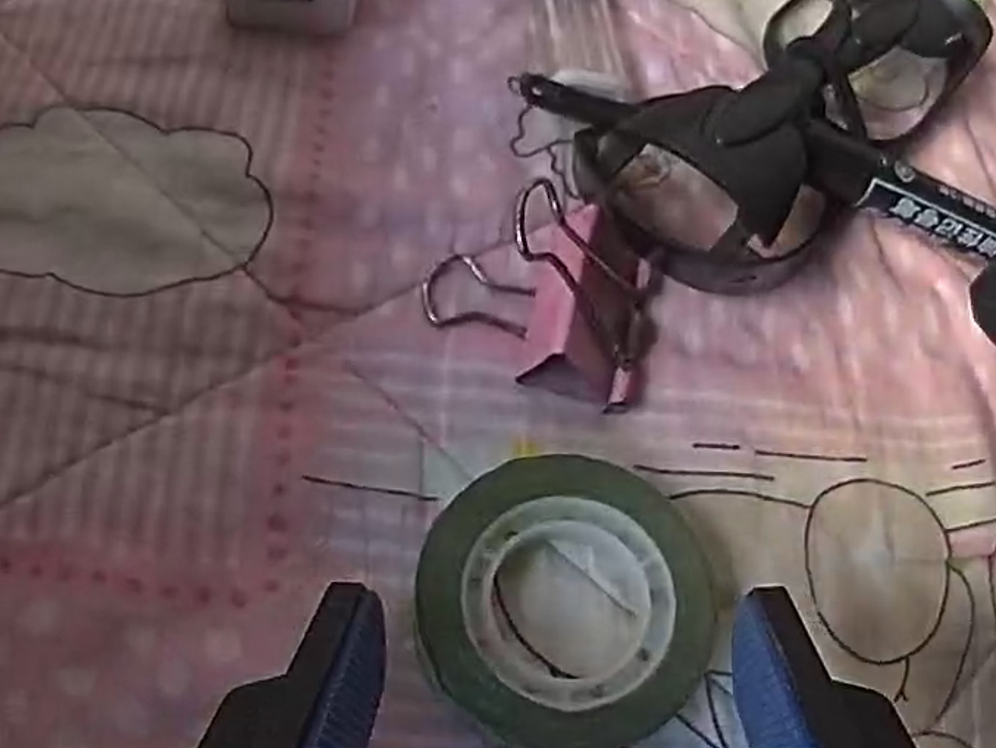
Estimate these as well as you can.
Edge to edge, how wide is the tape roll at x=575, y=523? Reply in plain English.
To fit around the tape roll at x=575, y=523, the fingers should spread 4.9 cm.
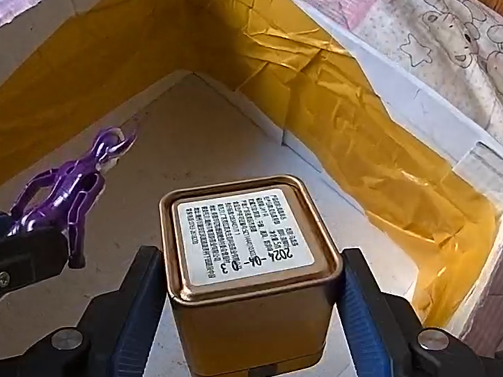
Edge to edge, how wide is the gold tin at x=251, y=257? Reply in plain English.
To fit around the gold tin at x=251, y=257, the fingers should spread 4.6 cm.
